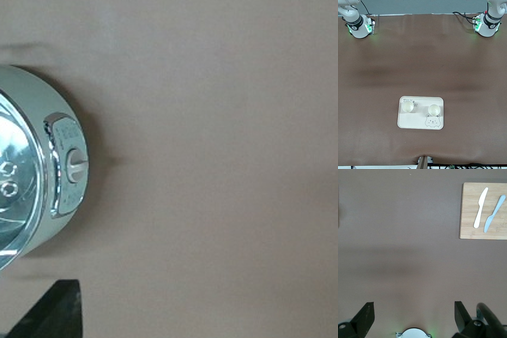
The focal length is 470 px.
Need depth of pixel (213, 9) from the camera. No need to be exact. Answer in a sentence. -> I'd say 58 cm.
Need depth of pixel (328, 298) from the camera. No need to be exact. Answer in a sentence. -> I'd say 63 cm.
Need depth of pixel (143, 154) from the camera. No need to be exact. Answer in a sentence. -> I'd say 64 cm.
Need depth of pixel (135, 309) from the camera. No need to be exact. Answer in a sentence. -> I'd say 69 cm.
Need depth of pixel (335, 180) from the camera. No need to be exact. Answer in a sentence. -> I'd say 59 cm.
Need depth of pixel (331, 130) from the camera. No need to be exact. Answer in a sentence. -> I'd say 58 cm.
What distance separates pixel (296, 147) from the camera? No need to be exact. Tell me briefly. -> 60 cm from the camera.
